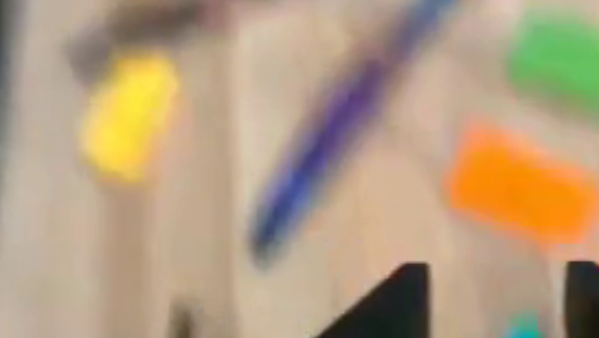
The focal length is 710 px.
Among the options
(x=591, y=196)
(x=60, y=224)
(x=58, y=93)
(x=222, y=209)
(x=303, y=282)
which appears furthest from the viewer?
(x=58, y=93)

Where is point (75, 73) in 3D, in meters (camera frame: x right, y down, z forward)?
(-0.113, -0.050, 0.405)

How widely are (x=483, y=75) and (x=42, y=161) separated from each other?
22.8 cm

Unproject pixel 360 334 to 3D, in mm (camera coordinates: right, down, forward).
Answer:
(7, 18, 80)

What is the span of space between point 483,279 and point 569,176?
5.3 centimetres

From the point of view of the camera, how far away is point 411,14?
1.078 feet

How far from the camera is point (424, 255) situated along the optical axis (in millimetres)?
288

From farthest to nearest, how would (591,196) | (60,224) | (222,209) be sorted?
(60,224) > (222,209) > (591,196)

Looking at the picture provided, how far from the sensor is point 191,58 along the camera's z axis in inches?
14.78

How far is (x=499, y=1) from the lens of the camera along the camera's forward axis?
0.311 meters

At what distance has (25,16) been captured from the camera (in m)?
0.437

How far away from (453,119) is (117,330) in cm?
17.6

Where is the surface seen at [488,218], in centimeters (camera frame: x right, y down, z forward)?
(7.6, 2.0, 28.0)

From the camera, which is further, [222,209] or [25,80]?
[25,80]

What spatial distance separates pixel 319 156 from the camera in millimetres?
325

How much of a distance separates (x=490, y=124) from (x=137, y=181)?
0.565 ft

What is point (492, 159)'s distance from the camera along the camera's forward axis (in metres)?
0.287

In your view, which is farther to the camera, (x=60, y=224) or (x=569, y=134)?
(x=60, y=224)

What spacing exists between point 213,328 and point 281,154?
8.1 centimetres

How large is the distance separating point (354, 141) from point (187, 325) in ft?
0.354

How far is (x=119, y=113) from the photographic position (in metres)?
0.383

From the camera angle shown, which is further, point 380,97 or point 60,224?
point 60,224

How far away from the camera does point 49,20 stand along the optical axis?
428 millimetres
